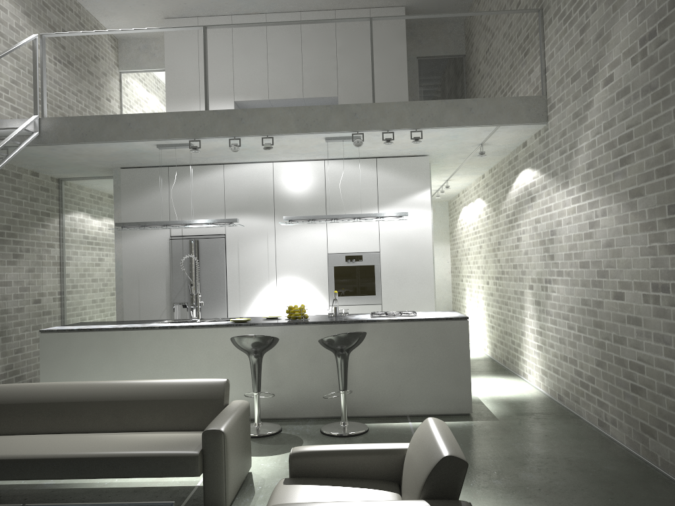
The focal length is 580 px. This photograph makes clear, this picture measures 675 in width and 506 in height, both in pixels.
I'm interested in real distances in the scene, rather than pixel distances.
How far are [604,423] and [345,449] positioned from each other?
3045 mm

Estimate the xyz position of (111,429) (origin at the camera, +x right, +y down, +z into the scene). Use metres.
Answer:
(-1.62, 1.27, 4.20)

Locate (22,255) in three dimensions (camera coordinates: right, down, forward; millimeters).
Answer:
(-4144, 39, 7680)

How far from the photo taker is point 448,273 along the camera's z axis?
1342 centimetres

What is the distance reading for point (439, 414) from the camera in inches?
231

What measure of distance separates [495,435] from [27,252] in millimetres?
6344

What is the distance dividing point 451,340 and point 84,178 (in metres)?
5.97

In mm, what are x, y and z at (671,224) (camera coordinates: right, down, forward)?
(2209, -185, 3867)

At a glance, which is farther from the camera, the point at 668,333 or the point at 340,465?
the point at 668,333

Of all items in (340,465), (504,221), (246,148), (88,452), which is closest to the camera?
(340,465)

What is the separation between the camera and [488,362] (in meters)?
9.04

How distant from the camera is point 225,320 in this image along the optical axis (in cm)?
675

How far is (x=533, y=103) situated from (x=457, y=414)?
11.1 feet

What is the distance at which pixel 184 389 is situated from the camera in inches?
168

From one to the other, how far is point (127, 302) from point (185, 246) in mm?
1099

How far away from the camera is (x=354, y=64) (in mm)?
10047

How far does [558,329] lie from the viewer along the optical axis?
617 centimetres

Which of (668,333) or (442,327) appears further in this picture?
(442,327)

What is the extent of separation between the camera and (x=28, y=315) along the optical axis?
7778 millimetres

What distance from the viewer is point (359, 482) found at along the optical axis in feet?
9.76

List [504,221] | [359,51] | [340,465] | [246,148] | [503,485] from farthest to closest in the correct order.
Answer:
[359,51]
[504,221]
[246,148]
[503,485]
[340,465]

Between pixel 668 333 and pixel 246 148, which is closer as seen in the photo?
pixel 668 333

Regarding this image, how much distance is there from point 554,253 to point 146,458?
4.56 m
